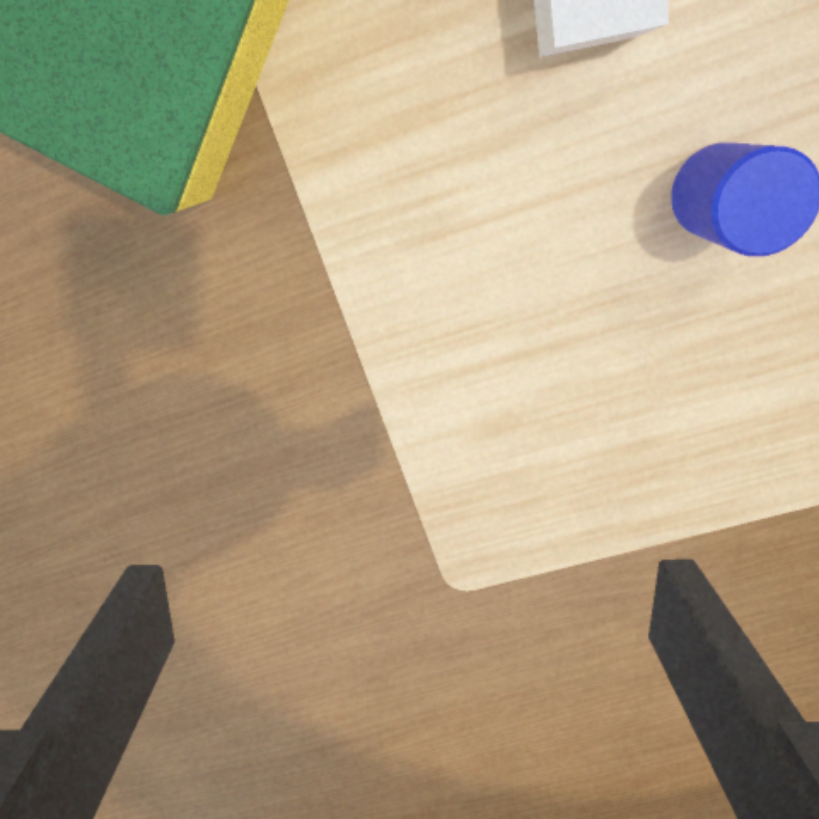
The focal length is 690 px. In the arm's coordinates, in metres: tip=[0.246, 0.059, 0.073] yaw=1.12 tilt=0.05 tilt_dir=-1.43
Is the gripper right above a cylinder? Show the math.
Cylinder: at (748, 197)
Going straight down, the gripper lands at: (425, 315)
Gap right in the image ≈ 0.086 m
Gap up in the image ≈ 0.043 m
Image right, in the arm's axes = (cos(yaw), sin(yaw)) = (cos(1.12), sin(1.12)) = (0.436, 0.900)
Image up, in the arm's axes = (-sin(yaw), cos(yaw)) = (-0.900, 0.436)
Move = gap right × image right + gap up × image up = 0.086 × (0.436, 0.900) + 0.043 × (-0.900, 0.436) = (-0.001, 0.096) m
Target = tip + move = (0.246, 0.059) + (-0.001, 0.096) = (0.245, 0.155) m
Distance to move = √((-0.001)² + 0.096²) = 0.096 m
Lined up (within 0.02 m)? 0.096 ≥ 0.02, so no
